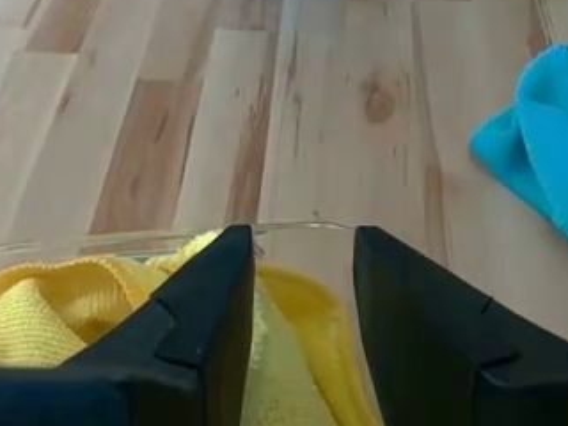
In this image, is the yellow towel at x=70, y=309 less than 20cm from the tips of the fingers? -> yes
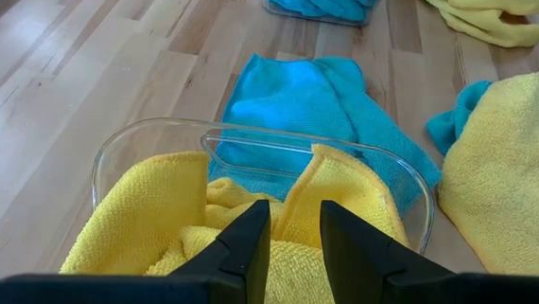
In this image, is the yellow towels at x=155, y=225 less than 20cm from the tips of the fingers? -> yes
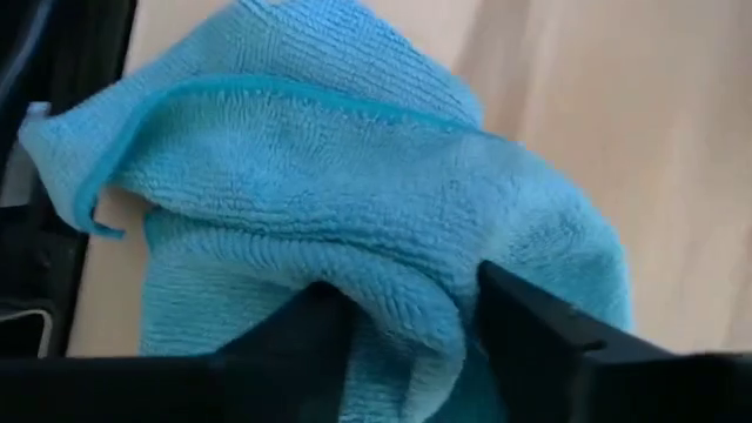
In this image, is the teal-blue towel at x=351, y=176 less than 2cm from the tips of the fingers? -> no
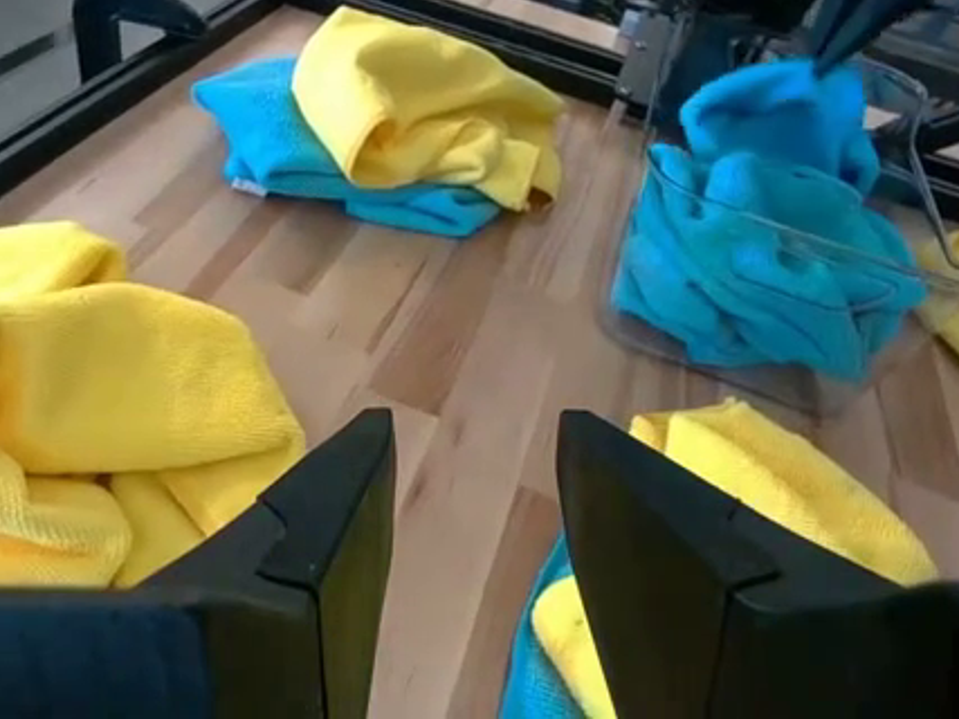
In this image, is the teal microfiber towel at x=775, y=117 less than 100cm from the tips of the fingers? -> yes
